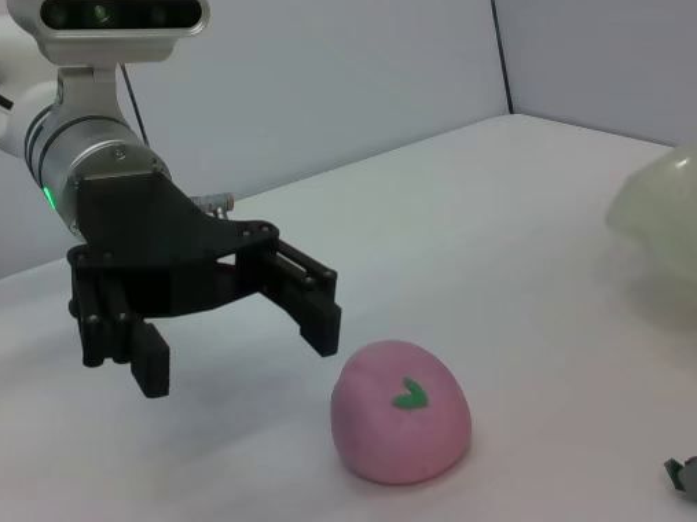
what is distance of the peach to the camera
A. 378 mm B. 791 mm
Answer: A.
Edge to edge, how wide is the peach?
A. 29 mm B. 63 mm
Answer: B.
